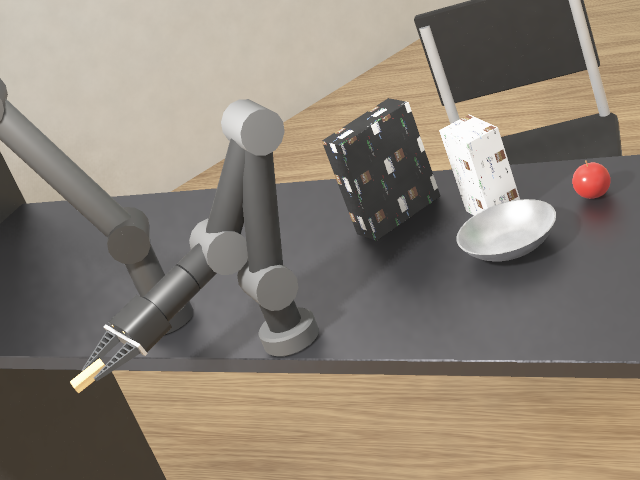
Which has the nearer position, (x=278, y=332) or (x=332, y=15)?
(x=278, y=332)

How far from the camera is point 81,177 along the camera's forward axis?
2171 millimetres

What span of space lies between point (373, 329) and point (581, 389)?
1305 millimetres

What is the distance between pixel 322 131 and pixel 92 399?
7.187ft

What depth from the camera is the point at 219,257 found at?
2040 mm

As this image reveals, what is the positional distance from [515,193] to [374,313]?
12.91 inches

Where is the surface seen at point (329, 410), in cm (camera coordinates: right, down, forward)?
(2.5, 45.5, 352.0)

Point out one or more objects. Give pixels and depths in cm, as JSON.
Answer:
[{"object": "block", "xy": [87, 376], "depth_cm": 197.4}, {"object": "box", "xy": [479, 164], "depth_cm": 216.9}]

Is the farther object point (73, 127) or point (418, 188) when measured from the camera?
point (73, 127)

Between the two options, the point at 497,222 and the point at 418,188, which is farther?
the point at 418,188

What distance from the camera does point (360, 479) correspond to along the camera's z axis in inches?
126.80

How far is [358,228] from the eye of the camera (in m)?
2.35

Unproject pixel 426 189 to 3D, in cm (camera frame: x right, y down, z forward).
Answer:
(19.1, -9.0, 236.0)

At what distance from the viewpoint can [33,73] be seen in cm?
477.4

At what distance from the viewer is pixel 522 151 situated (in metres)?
3.40

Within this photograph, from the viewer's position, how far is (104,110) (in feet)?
16.27

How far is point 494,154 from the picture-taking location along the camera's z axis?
217.5 cm

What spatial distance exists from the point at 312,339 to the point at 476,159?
0.40m
